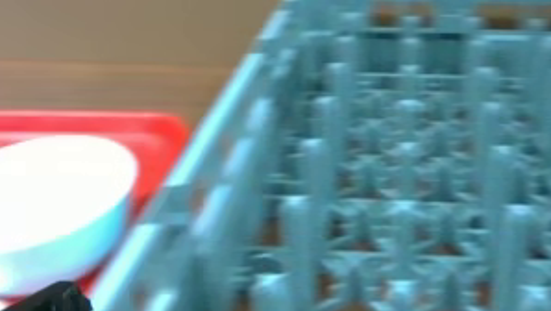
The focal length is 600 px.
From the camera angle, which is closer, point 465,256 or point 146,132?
point 465,256

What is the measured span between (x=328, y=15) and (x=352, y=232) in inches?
10.00

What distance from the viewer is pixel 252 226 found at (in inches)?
15.72

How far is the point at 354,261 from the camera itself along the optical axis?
0.36 metres

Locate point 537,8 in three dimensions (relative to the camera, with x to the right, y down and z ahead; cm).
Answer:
(24.0, -13.4, 51.2)

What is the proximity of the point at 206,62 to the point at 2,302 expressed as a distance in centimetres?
35.3

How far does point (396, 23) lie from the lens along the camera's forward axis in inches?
21.65

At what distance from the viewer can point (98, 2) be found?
65.9 centimetres

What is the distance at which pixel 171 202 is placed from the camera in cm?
29.5

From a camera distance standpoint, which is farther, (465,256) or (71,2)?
(71,2)

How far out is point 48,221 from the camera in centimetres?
39.7

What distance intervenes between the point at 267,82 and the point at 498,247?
0.20 metres

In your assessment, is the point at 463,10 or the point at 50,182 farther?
the point at 463,10

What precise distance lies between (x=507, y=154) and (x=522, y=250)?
7.4 centimetres

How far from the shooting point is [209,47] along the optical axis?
65.7cm

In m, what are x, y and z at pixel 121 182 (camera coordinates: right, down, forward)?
(-0.094, 0.015, 0.399)

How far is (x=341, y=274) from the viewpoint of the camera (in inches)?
13.87

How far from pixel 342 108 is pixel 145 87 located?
26.7cm

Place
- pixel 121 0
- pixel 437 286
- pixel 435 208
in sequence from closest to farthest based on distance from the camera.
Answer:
1. pixel 437 286
2. pixel 435 208
3. pixel 121 0

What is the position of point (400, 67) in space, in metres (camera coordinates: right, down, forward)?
(0.122, -0.085, 0.568)

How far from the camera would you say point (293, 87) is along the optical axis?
52.2cm

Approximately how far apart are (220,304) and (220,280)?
12 millimetres

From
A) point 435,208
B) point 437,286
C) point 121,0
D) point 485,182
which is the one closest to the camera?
point 437,286
